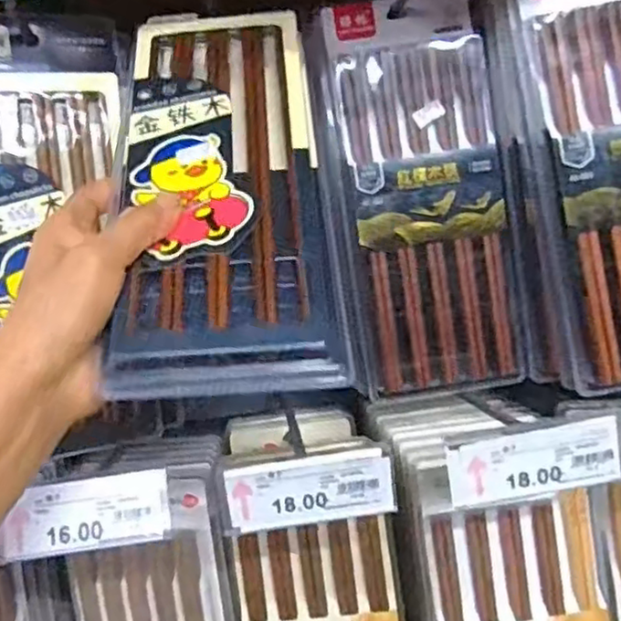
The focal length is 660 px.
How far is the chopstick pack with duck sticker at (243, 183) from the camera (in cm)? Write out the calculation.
Edges: (210, 16), (229, 396)
Actual size ≈ 21.1 cm
Apparent size = √((229 - 210)² + (396 - 16)²) = 380 px
Distance from the camera = focal length · actual size / apparent size = 660 · 21.1 / 380 = 36.6 cm
